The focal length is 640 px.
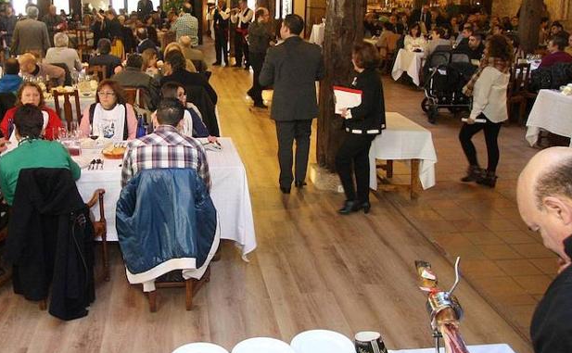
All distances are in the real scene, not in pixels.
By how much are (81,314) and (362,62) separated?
290cm

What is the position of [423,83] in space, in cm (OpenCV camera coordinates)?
(223, -154, 1098)

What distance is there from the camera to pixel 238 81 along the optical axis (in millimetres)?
12274

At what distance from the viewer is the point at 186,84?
5.61 metres

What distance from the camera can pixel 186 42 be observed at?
842cm

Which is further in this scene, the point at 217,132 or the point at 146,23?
the point at 146,23

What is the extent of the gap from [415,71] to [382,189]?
244 inches

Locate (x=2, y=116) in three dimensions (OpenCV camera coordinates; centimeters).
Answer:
(-262, -56, 559)

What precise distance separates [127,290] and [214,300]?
575 millimetres

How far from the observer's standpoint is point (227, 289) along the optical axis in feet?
13.4

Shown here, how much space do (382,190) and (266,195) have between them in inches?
43.0

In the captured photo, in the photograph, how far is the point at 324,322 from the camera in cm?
372

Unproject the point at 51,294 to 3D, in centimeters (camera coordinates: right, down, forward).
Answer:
(-132, 67, 345)

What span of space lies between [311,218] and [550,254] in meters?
1.77

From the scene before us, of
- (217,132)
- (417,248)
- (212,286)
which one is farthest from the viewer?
(217,132)

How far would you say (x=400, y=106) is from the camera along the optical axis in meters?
10.3

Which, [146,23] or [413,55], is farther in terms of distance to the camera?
[146,23]

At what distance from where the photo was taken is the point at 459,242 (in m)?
5.03

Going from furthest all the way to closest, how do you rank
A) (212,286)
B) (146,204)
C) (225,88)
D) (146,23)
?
(146,23), (225,88), (212,286), (146,204)

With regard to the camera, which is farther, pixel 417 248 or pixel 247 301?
pixel 417 248

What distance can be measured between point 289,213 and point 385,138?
41.5 inches

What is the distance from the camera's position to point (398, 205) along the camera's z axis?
5.77 m

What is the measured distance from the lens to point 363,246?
4844mm
